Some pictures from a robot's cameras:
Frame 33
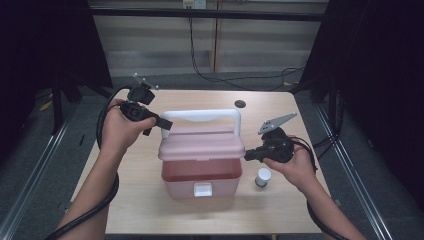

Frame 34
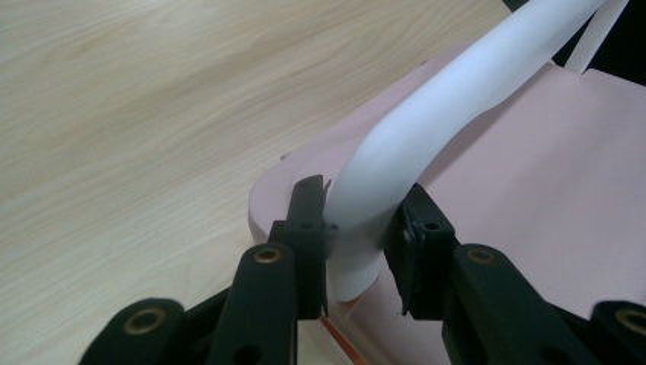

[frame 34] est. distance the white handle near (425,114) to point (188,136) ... 28.3 cm
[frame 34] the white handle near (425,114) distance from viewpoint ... 8.5 cm
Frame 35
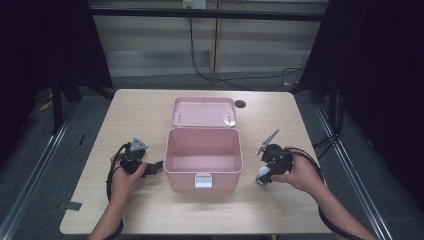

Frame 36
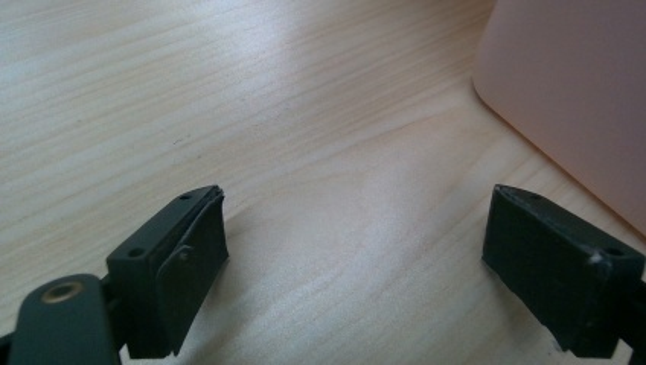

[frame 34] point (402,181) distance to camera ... 8.7 cm
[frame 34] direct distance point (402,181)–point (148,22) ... 36.7 cm
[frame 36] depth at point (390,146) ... 12.3 cm
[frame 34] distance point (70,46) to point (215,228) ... 22.5 cm
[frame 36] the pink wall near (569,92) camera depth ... 10.0 cm
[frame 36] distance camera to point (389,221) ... 10.9 cm
